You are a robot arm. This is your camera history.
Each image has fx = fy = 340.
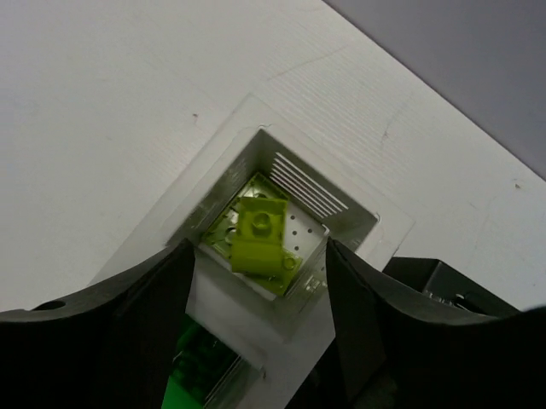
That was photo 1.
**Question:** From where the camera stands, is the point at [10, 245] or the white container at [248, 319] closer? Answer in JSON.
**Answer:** {"estimate": "white container at [248, 319]"}

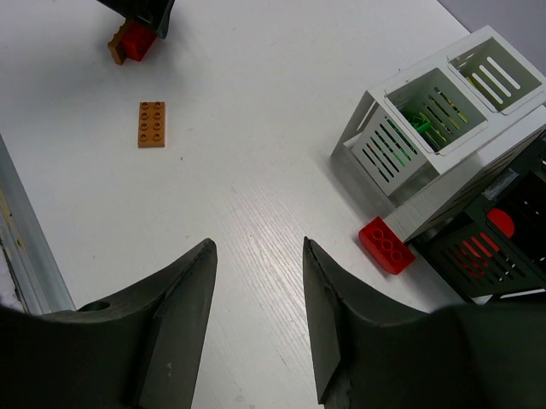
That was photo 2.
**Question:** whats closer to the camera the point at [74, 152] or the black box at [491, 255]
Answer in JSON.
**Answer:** {"estimate": "black box at [491, 255]"}

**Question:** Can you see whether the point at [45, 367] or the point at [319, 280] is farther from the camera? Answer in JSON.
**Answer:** {"estimate": "point at [319, 280]"}

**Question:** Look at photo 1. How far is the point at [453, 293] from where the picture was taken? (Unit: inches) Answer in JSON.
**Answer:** {"estimate_in": 6.4}

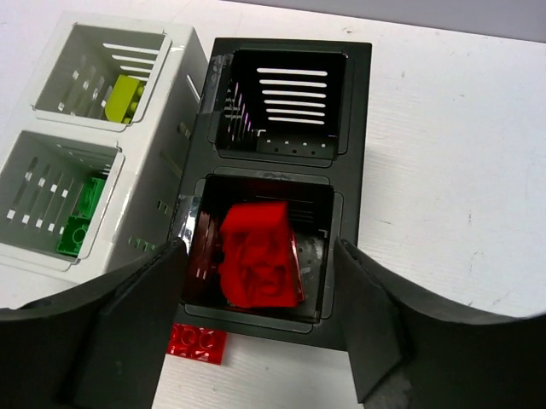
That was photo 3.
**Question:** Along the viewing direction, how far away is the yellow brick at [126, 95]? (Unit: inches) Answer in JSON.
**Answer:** {"estimate_in": 11.2}

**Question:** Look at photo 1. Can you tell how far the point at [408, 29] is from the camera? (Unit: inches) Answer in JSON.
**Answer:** {"estimate_in": 11.1}

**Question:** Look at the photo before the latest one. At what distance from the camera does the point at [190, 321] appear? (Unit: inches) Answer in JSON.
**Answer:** {"estimate_in": 4.1}

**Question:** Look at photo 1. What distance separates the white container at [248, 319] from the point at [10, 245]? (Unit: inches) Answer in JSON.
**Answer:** {"estimate_in": 9.6}

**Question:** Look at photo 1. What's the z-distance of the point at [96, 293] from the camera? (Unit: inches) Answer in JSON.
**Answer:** {"estimate_in": 3.3}

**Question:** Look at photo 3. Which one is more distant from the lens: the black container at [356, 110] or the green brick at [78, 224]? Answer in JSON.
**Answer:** {"estimate": "green brick"}

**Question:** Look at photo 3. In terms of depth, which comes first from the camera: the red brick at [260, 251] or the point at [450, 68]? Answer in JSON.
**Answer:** {"estimate": "red brick at [260, 251]"}

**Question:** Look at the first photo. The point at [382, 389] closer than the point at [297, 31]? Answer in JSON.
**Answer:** {"estimate": true}

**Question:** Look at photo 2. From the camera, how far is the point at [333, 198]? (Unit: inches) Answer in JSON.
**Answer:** {"estimate_in": 16.5}

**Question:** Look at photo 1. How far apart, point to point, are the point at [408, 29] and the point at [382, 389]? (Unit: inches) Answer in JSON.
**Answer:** {"estimate_in": 11.7}

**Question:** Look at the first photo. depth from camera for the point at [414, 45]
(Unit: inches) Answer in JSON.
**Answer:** {"estimate_in": 11.5}

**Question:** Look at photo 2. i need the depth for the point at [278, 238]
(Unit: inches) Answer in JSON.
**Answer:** {"estimate_in": 15.5}

